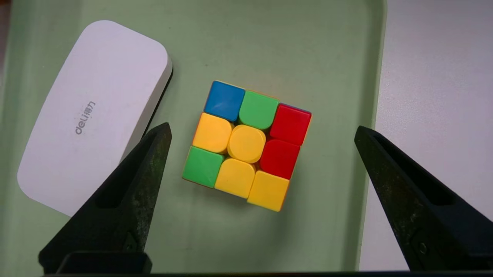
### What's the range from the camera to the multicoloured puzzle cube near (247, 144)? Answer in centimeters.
12.9 centimeters

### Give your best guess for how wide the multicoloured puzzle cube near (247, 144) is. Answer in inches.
2.1 inches

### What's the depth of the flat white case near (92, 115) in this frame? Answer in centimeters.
15.6 centimeters

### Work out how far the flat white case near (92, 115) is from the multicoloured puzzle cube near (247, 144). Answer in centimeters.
10.3 centimeters

